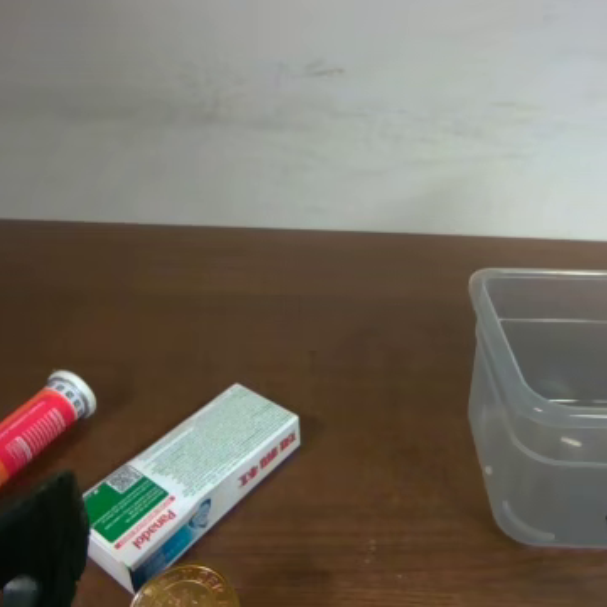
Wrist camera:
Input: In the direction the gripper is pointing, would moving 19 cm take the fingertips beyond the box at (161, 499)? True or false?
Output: True.
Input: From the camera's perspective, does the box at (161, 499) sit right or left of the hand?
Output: left
